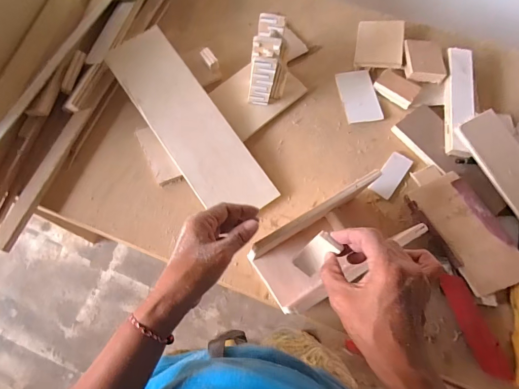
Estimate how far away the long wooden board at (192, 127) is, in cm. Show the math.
Edge pixels: (135, 36), (260, 207)
Real size: about 31.6 cm
Size in pixels = sqrt((260 - 135)^2 + (207 - 36)^2) = 212 px
Focal length: about 340 px
Distance from the camera = focal length * real size / size in pixels = 340 * 31.6 / 212 = 50.7 cm
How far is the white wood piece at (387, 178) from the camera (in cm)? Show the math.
Edge pixels: (404, 155), (377, 195)
Real size: about 6.9 cm
Size in pixels = sqrt((404 - 377)^2 + (195 - 155)^2) = 48 px
Distance from the camera = focal length * real size / size in pixels = 340 * 6.9 / 48 = 48.9 cm
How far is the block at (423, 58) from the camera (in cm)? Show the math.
Edge pixels: (425, 40), (425, 82)
Real size: about 6.5 cm
Size in pixels = 82 - 40 = 42 px
Distance from the camera = focal length * real size / size in pixels = 340 * 6.5 / 42 = 52.6 cm
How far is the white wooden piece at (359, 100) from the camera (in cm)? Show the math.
Edge pixels: (350, 71), (366, 122)
Real size: about 8.4 cm
Size in pixels = sqrt((366 - 350)^2 + (122 - 71)^2) = 53 px
Distance from the camera = focal length * real size / size in pixels = 340 * 8.4 / 53 = 53.9 cm
